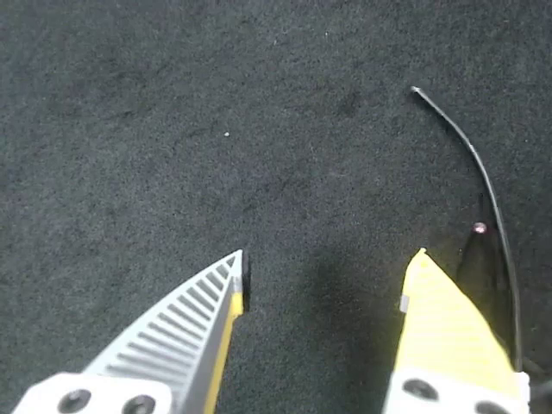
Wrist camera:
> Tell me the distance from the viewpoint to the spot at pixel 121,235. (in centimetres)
Roughly 17.6 cm from the viewpoint.
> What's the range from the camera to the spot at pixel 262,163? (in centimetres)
17.7 cm or so.
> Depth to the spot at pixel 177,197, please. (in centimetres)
Close to 17.7 cm.
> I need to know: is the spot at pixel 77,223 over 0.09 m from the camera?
yes
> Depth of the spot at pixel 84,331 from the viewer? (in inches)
About 6.9 in from the camera.
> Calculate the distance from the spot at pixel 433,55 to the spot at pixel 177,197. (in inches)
About 5.2 in apart.
